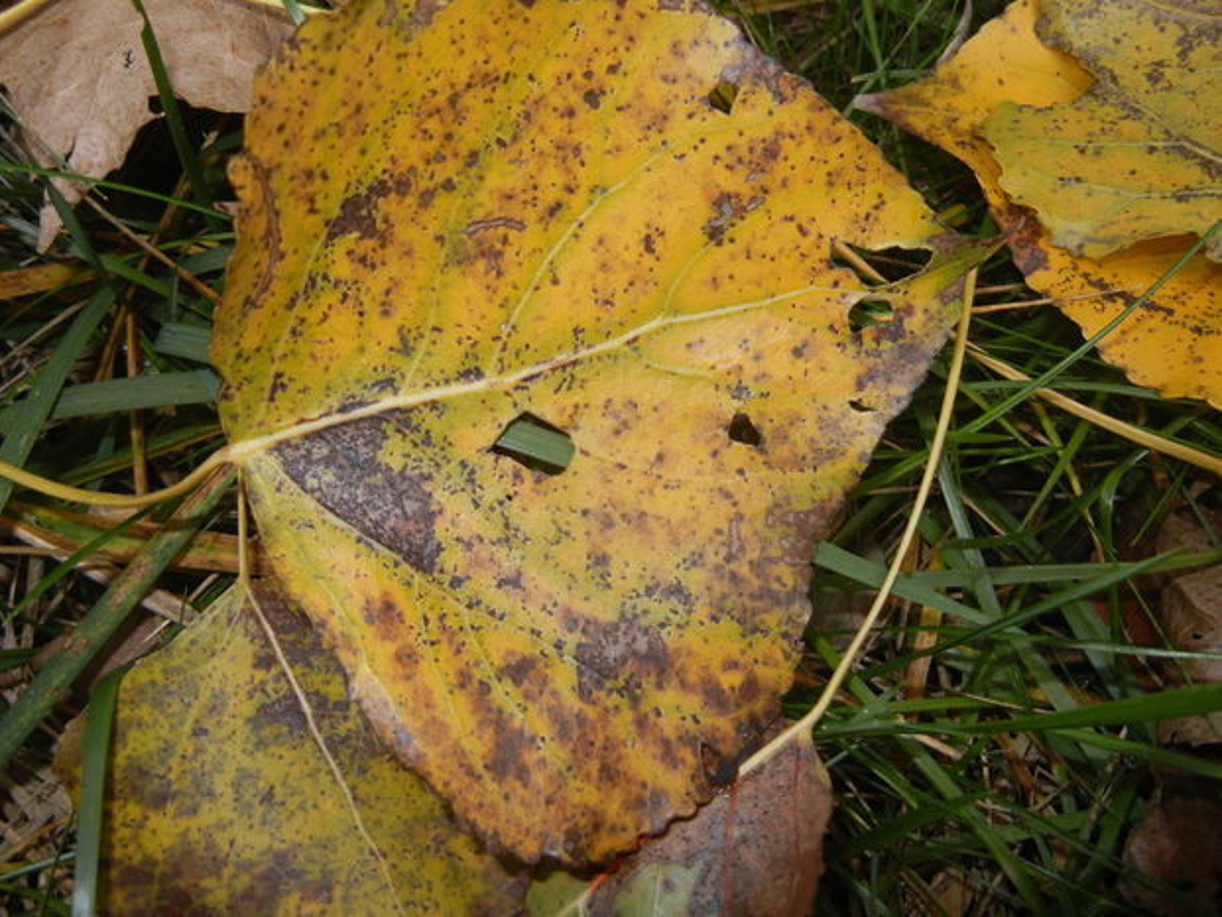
How far into the scene is the green grass blade at 42,697, counting from the camera, in cm? Round it. Answer: roughly 15 cm
Camera distance of the brown spot on leaf at 366,489, in cm? Round it. Answer: roughly 14 cm
For this image, is the camera closer to the hole in leaf at 878,262 or not, when compared with the yellow leaf fragment at 583,319? Answer yes or no. Answer: no
Estimate the camera's range to the dry brown leaf at 717,855. (Unit: cm) Round it. Answer: roughly 14 cm
